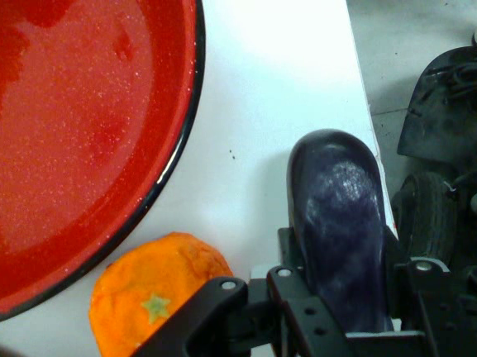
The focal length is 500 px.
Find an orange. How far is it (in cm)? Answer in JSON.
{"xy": [151, 302], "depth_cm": 17.8}
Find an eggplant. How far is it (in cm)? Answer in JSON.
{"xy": [341, 231], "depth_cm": 16.8}
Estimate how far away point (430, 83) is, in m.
0.652
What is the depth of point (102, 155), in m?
0.238
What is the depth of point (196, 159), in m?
0.236
